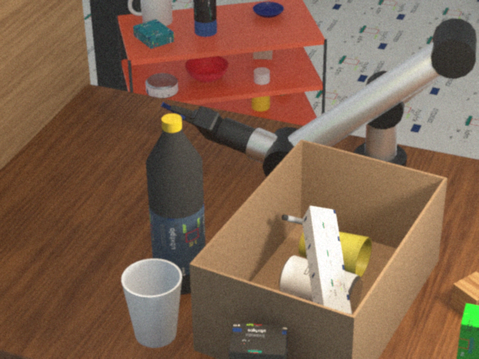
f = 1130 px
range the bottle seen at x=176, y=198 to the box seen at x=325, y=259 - 0.8 feet.
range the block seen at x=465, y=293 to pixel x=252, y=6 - 5.0 feet.
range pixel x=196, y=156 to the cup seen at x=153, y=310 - 0.8 feet.
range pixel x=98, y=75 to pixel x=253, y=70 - 2.4 feet.
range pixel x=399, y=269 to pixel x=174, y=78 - 4.7 feet.
